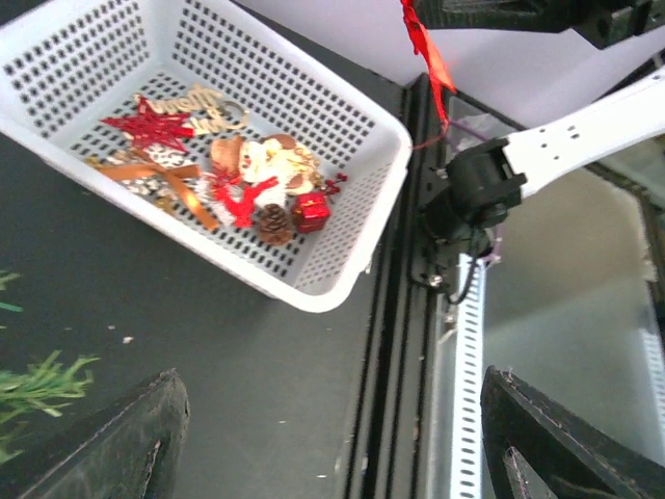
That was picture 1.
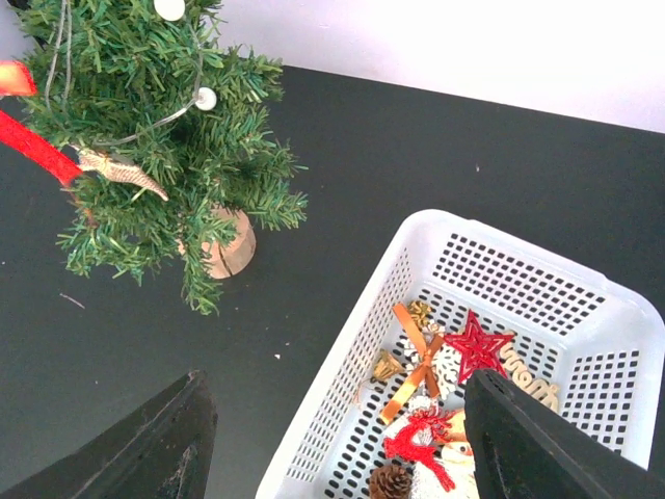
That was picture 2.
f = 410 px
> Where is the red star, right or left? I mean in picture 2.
Right
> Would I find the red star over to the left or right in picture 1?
Left
